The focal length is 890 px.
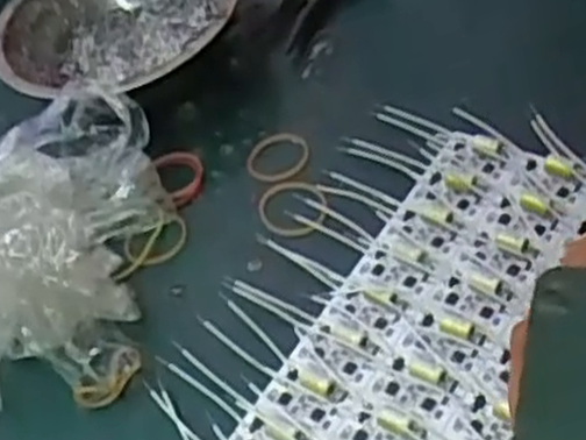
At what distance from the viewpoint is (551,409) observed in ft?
0.556

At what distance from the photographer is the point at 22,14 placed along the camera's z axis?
46.2cm

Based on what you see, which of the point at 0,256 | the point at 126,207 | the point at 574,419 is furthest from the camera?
the point at 126,207

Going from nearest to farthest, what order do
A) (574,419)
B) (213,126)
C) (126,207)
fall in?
(574,419), (126,207), (213,126)

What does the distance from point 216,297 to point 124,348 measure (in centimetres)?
4.2

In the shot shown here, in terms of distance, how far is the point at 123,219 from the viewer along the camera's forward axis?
0.395 metres

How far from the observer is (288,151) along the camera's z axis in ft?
1.347

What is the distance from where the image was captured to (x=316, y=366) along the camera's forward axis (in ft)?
1.105

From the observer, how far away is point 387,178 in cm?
38.5

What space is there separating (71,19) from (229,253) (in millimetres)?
173

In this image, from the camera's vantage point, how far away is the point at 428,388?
318 millimetres

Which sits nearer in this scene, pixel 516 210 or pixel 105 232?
pixel 516 210

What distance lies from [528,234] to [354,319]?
7.8 cm

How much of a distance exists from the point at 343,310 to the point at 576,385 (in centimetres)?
18.7

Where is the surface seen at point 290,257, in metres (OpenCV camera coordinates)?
(-0.001, 0.016, 0.373)

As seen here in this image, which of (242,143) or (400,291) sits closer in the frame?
(400,291)

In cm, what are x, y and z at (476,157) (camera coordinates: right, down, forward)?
(7.9, -2.7, 38.0)

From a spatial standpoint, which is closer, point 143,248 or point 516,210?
point 516,210

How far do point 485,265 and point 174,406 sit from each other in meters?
0.132

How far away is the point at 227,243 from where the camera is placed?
0.391 meters

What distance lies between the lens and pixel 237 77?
0.447 m

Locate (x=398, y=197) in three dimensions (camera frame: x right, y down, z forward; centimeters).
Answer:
(4.5, -1.0, 37.8)

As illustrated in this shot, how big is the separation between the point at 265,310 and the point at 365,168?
8.1 cm
